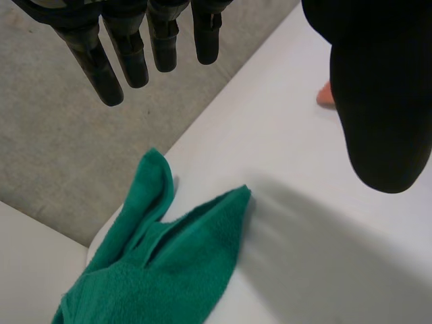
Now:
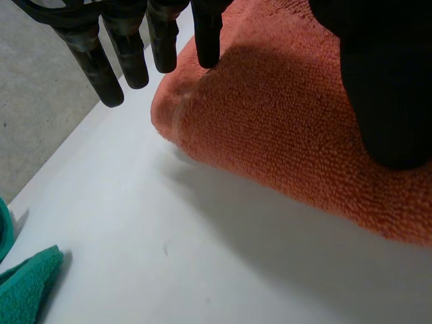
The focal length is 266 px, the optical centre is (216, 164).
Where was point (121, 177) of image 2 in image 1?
[286, 139]
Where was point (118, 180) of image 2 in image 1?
[282, 141]
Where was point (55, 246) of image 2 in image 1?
[245, 185]
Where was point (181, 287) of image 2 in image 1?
[397, 194]
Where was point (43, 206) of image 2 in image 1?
[194, 172]
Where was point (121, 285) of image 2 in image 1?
[327, 202]
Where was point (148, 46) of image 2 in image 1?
[261, 46]
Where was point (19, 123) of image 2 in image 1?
[158, 111]
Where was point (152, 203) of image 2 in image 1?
[335, 149]
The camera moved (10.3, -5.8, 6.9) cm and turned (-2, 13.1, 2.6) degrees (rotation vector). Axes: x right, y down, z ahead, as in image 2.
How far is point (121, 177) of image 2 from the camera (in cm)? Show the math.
Match in image 1: (286, 139)
Lens distortion: small
With the camera's turn undone = (286, 139) rotated by (2, -13.1, -2.6) degrees = (222, 129)
Parallax in x = 222 − 121 = 101 px
Pixels from centre = 222 − 216 = 6 px
Depth = (focal length × move right − pixels from centre × move ahead) / parallax = (266 × 10.3 − 6 × 6.9) / 101 = (2739.8 − 41.4) / 101 = 2698.4 / 101 = 26.7 cm
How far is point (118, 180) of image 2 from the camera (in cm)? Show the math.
Match in image 1: (282, 141)
Lens distortion: small
With the camera's turn undone = (282, 141) rotated by (2, -13.1, -2.6) degrees = (219, 131)
Parallax in x = 219 − 118 = 101 px
Pixels from centre = 219 − 216 = 3 px
Depth = (focal length × move right − pixels from centre × move ahead) / parallax = (266 × 10.3 − 3 × 6.9) / 101 = (2739.8 − 20.7) / 101 = 2719.1 / 101 = 26.9 cm
